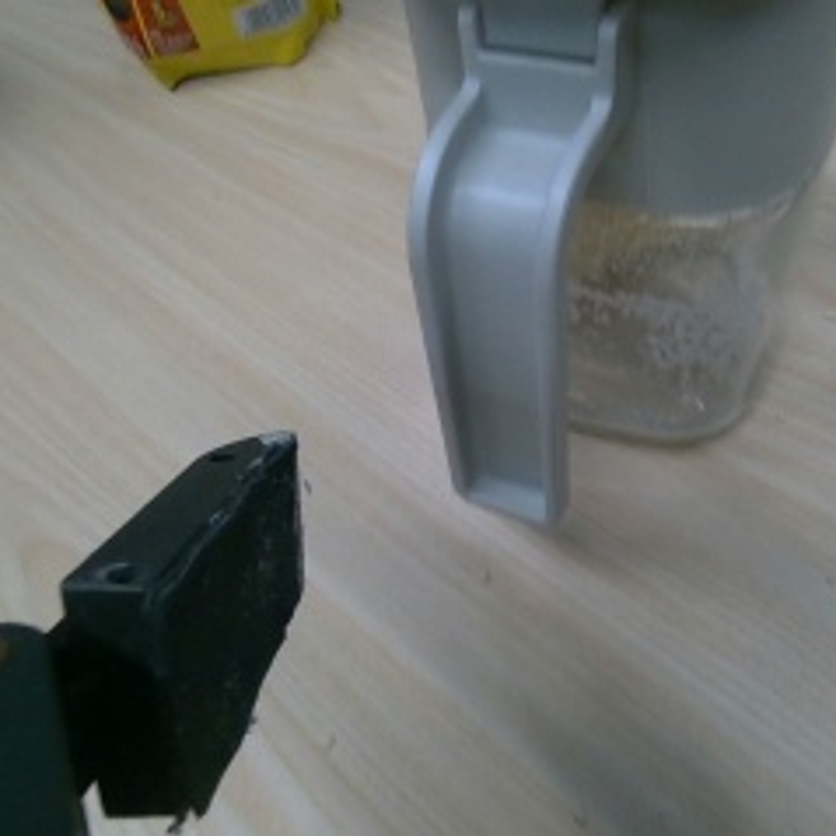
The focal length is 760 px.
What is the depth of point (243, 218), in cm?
24.6
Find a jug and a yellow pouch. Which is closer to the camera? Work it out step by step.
Jug: at (634, 113), depth ≈ 11.2 cm
Yellow pouch: at (190, 36), depth ≈ 28.4 cm
Depths: 11.2 < 28.4
Closer: jug
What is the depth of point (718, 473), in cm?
17.2
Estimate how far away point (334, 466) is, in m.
0.184
